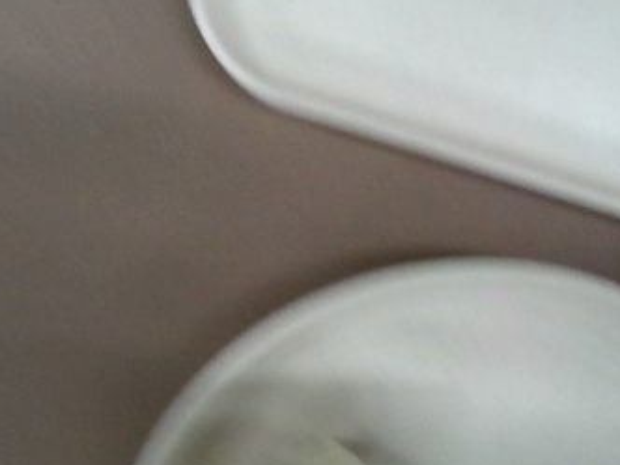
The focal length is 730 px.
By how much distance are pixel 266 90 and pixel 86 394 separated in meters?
0.10

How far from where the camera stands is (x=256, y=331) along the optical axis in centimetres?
20.7

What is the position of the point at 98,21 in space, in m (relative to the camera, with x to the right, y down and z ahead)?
(-0.055, -0.055, 0.199)

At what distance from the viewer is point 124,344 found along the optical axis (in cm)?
20.9

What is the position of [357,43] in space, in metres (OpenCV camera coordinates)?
(0.013, -0.049, 0.190)

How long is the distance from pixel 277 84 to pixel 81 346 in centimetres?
9.1

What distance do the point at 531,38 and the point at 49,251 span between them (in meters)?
0.14

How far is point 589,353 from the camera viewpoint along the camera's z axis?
0.19 meters

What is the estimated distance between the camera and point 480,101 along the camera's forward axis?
0.19 meters

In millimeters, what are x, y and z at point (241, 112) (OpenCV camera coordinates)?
(-18, -32, 200)

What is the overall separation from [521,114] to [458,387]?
0.08 m

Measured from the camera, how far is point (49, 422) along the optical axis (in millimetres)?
213

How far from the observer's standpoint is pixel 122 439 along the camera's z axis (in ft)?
0.70

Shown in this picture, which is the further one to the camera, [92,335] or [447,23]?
[92,335]

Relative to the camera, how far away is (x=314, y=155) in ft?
0.66

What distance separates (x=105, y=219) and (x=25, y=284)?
29 mm

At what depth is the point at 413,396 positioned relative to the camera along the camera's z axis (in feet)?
0.65

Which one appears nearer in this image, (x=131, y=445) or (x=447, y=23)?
(x=447, y=23)

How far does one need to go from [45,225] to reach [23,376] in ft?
0.14

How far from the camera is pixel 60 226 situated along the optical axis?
0.21 metres
